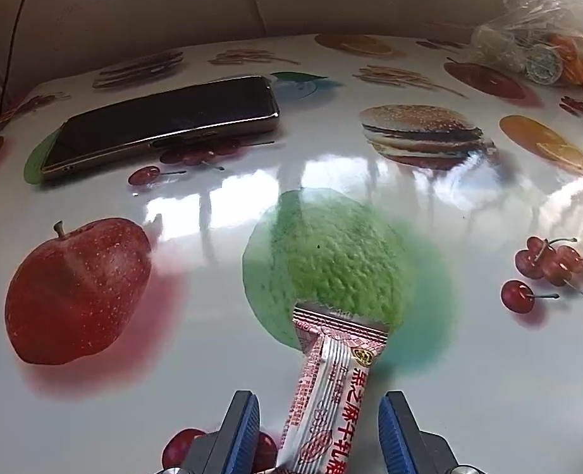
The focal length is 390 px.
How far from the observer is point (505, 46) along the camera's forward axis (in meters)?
0.335

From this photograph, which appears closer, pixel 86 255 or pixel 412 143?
pixel 86 255

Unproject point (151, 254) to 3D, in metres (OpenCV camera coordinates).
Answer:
(-0.064, 0.006, 0.172)

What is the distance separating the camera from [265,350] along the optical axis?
5.43 inches

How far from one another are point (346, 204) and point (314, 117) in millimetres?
89

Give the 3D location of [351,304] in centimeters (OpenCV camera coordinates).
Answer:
(2.4, 2.6, 15.2)

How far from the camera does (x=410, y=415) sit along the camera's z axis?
3.76 inches

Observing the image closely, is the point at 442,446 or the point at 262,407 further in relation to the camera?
the point at 262,407

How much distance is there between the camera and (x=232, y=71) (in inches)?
12.33

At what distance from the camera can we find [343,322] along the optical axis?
0.131 metres

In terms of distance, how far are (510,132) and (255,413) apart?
26.6cm

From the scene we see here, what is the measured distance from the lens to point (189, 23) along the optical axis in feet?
1.253

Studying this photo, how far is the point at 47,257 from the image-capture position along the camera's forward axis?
17.3 centimetres

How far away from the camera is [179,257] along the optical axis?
0.556 feet

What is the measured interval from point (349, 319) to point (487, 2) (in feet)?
1.636

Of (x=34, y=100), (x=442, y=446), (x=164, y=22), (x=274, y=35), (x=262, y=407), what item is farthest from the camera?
(x=274, y=35)

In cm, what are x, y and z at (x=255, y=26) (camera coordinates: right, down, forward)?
(-4.4, -24.5, 40.4)

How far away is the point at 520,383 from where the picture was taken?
0.125m

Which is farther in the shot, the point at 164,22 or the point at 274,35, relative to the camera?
the point at 274,35

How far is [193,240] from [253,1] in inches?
13.39

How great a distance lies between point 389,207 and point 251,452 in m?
0.135

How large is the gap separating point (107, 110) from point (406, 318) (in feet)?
0.832

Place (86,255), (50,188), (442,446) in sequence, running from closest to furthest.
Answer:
(442,446) < (86,255) < (50,188)
